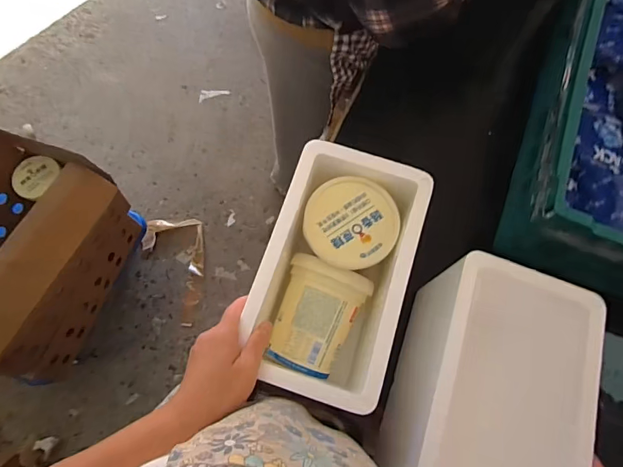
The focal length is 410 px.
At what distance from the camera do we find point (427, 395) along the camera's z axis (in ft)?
1.379

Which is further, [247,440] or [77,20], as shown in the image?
[77,20]

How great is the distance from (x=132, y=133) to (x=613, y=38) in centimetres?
151.0

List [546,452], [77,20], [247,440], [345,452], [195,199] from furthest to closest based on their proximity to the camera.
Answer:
[77,20], [195,199], [546,452], [345,452], [247,440]

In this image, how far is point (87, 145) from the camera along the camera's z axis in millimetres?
1563

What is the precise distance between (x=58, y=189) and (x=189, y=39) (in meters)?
1.035

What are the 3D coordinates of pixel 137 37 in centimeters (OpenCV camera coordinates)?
(-71.9, -80.8, 168.9)

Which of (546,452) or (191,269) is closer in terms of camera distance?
(546,452)

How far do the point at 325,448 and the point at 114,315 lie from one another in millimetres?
1244

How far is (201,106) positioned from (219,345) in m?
1.395

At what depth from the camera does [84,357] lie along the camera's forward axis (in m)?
1.328

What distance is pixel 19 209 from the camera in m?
1.077

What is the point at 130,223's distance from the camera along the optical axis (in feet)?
3.839

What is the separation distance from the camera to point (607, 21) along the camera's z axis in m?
0.681

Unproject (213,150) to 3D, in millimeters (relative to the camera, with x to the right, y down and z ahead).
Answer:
(-377, -320, 1579)

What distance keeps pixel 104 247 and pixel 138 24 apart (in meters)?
1.110

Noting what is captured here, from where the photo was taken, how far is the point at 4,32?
180.8 cm

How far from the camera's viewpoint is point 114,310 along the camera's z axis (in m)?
1.382

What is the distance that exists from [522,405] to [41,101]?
74.67 inches

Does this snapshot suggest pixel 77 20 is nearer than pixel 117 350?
No

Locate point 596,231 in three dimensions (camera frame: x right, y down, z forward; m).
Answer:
(0.347, -0.002, 0.498)

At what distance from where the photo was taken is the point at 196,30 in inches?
67.11

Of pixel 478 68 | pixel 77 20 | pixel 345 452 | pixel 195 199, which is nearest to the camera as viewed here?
pixel 345 452
